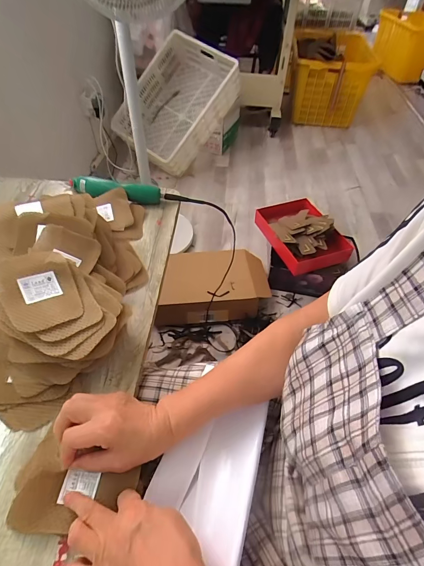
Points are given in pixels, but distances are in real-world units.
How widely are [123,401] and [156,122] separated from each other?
190.1cm

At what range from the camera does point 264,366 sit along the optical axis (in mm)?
390

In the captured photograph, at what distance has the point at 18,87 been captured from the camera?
137.8cm

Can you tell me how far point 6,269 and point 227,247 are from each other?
3.573 ft

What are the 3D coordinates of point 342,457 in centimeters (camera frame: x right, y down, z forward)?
(9.4, 12.5, 22.9)

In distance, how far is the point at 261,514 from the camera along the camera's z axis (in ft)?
1.245

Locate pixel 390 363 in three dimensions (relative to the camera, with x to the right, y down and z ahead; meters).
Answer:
(0.135, 0.061, 0.240)

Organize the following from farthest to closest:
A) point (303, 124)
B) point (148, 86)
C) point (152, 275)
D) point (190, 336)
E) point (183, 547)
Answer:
point (303, 124)
point (148, 86)
point (190, 336)
point (152, 275)
point (183, 547)

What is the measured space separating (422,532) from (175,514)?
22.5 centimetres

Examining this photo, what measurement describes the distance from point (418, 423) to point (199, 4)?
9.097 ft

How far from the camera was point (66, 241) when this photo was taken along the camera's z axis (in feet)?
1.753

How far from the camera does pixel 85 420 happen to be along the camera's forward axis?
0.354m

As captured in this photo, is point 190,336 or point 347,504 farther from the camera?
point 190,336

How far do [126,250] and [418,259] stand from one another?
1.621 feet

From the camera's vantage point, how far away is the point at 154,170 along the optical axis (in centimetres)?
186.1

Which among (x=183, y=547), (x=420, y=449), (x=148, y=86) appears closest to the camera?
(x=420, y=449)

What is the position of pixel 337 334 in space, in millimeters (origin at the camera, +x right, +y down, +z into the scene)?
(115, 47, 293)

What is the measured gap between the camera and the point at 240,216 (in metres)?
1.625

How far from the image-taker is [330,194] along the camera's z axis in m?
1.770

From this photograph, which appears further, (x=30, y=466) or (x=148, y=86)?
(x=148, y=86)

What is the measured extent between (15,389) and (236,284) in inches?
32.57

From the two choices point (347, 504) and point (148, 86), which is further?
point (148, 86)

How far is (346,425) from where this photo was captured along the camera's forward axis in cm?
23.4
